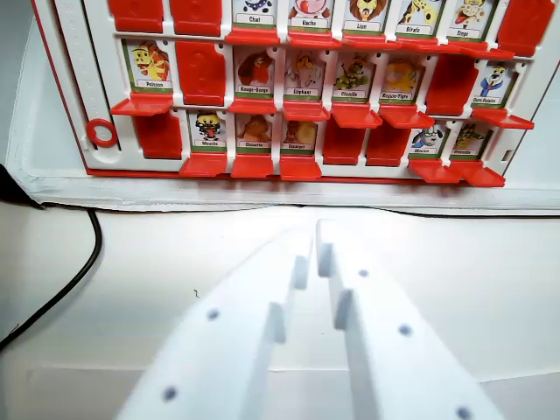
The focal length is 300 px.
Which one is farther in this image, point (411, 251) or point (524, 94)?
point (411, 251)

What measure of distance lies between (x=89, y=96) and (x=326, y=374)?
25.3cm

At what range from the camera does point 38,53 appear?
0.25m

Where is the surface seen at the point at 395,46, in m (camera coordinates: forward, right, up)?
(0.176, 0.066, 0.088)

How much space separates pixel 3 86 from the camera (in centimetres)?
22.8

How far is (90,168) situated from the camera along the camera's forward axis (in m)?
0.22

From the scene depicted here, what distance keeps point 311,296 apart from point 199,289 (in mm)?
88

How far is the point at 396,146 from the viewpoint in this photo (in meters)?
0.22

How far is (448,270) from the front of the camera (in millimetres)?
247

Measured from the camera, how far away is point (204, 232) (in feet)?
0.79

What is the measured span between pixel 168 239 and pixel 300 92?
14.8 centimetres

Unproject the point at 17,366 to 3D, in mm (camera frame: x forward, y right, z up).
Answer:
(210, -186, -119)

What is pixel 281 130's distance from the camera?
215mm

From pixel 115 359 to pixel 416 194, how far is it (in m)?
0.26

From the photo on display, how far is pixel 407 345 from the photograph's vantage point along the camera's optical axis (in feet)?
0.18

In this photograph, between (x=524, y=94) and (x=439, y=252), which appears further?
(x=439, y=252)

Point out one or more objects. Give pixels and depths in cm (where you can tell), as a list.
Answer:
- red ring (101, 133)
- red game board (87, 79): 18.6 cm
- black cable (84, 269)
